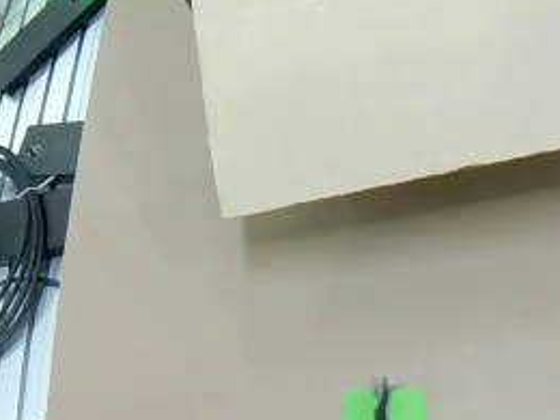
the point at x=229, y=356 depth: 37 cm
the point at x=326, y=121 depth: 35 cm
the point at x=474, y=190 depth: 38 cm
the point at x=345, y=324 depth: 37 cm
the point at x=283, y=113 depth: 36 cm
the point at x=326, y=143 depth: 35 cm
